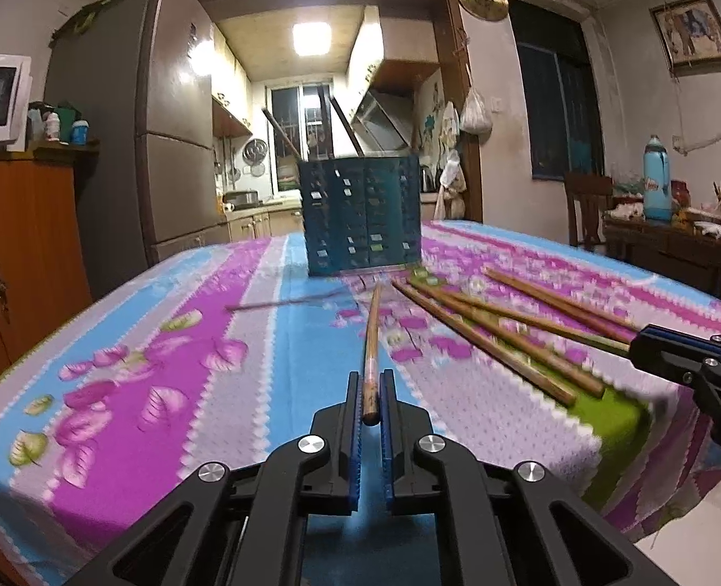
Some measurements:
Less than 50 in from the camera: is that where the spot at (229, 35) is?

no

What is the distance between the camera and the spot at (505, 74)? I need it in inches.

55.1

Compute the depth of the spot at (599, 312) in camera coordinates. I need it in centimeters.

21.3

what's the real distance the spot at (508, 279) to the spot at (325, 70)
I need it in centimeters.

374.2

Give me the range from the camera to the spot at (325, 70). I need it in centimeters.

304.2

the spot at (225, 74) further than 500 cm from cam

no

